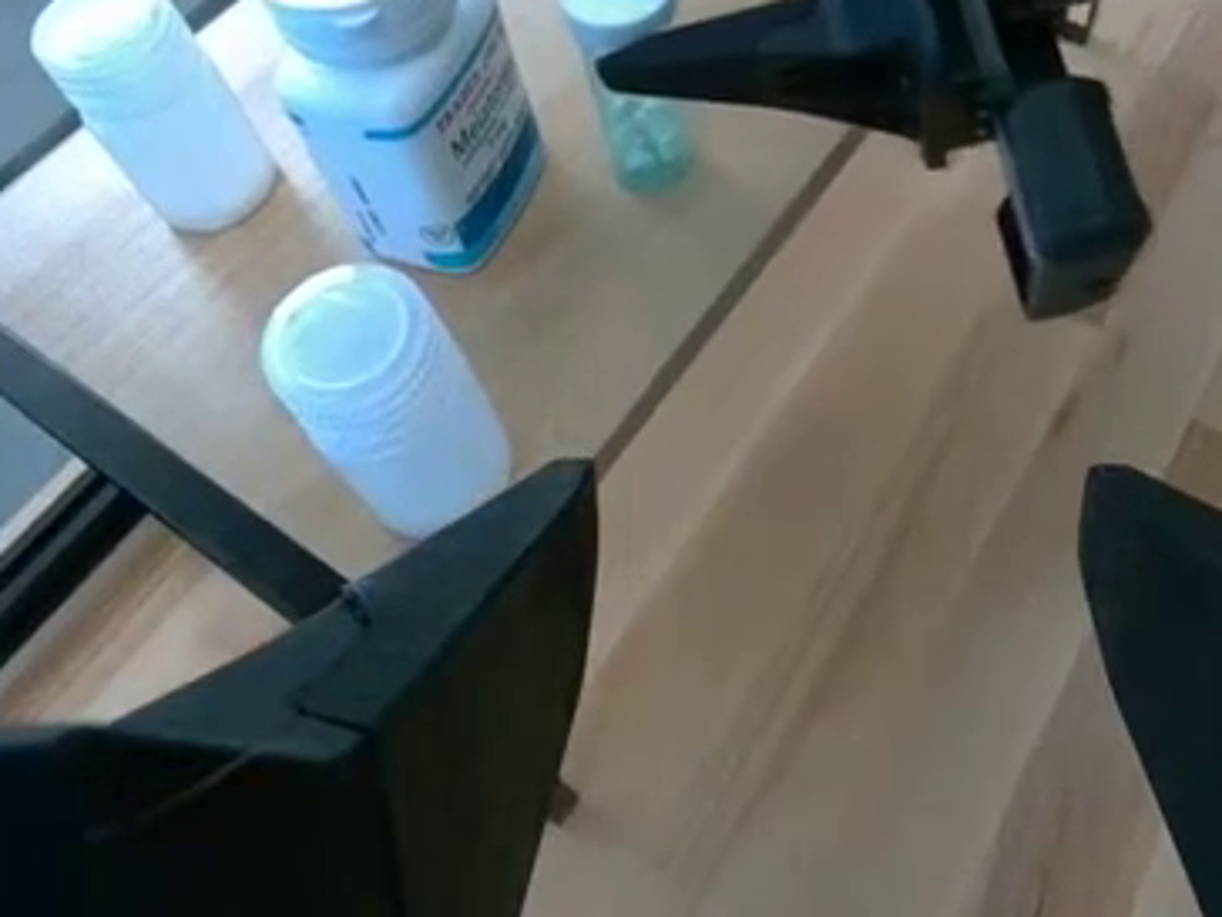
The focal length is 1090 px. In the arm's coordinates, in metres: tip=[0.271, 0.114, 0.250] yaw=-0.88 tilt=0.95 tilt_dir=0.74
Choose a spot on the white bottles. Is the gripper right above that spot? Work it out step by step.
White bottles: at (370, 65)
Going straight down, the gripper lands at: (860, 887)
Error right in the image ≈ -0.097 m
Error up in the image ≈ 0.127 m
Image right, in the arm's axes = (cos(yaw), sin(yaw)) = (cos(-0.88), sin(-0.88)) = (0.637, -0.771)
Image up, in the arm's axes = (-sin(yaw), cos(yaw)) = (0.771, 0.637)
Move = error right × image right + error up × image up = -0.097 × (0.637, -0.771) + 0.127 × (0.771, 0.637) = (0.036, 0.156) m
New position = tip + move = (0.271, 0.114) + (0.036, 0.156) = (0.307, 0.270) m
Length of the move = √(0.036² + 0.156²) = 0.160 m
Lined up (within 0.02 m)? 0.160 ≥ 0.02, so no
